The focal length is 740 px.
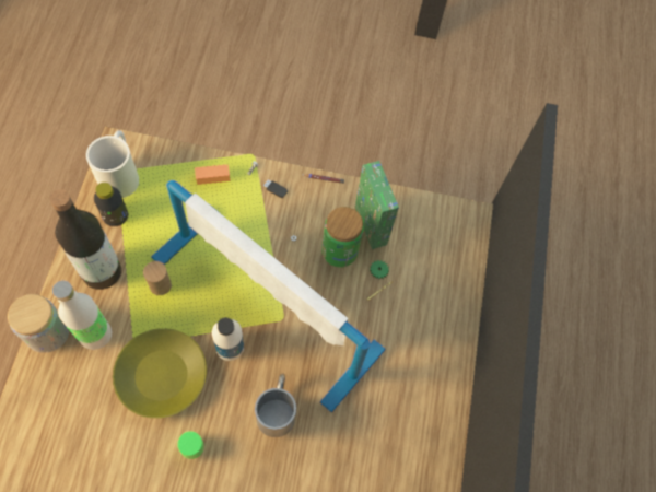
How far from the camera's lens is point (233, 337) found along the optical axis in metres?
1.30

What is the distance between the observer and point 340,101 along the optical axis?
8.212 feet

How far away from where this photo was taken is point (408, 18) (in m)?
2.67

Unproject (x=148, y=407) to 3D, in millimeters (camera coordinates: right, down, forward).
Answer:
(-323, 290, 1333)

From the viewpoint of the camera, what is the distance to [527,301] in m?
1.11

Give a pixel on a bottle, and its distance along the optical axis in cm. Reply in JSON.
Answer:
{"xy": [85, 243], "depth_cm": 126.4}

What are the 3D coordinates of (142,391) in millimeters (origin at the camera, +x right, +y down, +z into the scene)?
(-338, 266, 1353)

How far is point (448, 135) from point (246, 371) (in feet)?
4.48

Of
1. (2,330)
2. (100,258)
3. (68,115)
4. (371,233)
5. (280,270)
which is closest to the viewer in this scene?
(280,270)

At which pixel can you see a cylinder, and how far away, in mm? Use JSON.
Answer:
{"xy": [157, 278], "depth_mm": 1373}

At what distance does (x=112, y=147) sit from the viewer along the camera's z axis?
1484mm

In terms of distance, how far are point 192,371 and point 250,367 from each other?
10.6 centimetres

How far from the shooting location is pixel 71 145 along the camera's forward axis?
236.8cm

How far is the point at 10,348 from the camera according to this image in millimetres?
2085

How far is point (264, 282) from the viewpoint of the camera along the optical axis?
4.246ft

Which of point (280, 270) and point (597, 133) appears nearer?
point (280, 270)

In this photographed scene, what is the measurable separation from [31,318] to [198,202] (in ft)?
1.15

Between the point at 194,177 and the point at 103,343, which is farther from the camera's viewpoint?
the point at 194,177

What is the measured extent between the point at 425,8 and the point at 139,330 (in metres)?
1.62

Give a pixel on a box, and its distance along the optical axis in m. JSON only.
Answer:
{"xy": [376, 205], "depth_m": 1.375}
